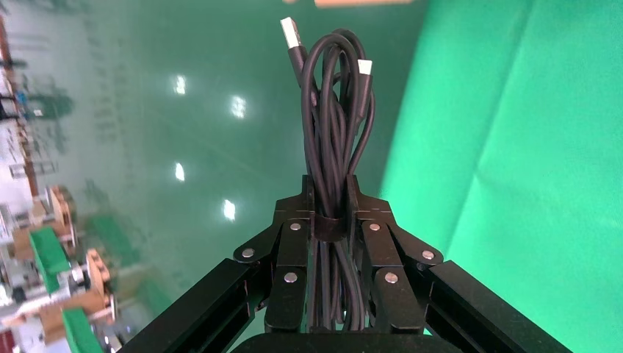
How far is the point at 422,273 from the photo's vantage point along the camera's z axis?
0.104 metres

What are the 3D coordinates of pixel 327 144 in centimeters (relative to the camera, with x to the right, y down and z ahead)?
(0.7, -1.7, 14.8)

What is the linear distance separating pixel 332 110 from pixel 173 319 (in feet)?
0.340

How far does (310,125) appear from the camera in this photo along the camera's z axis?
0.151 metres

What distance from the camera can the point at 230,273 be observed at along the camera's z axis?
0.323 ft

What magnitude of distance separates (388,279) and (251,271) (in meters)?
0.043

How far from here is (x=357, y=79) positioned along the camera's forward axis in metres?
0.146

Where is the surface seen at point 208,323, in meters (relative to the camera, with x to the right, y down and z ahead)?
(-0.028, 0.039, 0.087)

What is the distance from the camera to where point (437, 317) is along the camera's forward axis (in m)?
0.100

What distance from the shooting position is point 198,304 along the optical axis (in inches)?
3.37

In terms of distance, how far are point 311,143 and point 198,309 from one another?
0.090 meters

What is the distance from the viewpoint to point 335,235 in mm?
153

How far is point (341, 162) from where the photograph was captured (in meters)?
0.153

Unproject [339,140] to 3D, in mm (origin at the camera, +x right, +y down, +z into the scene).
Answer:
(13, -19, 150)

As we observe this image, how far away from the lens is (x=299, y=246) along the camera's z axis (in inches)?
4.37
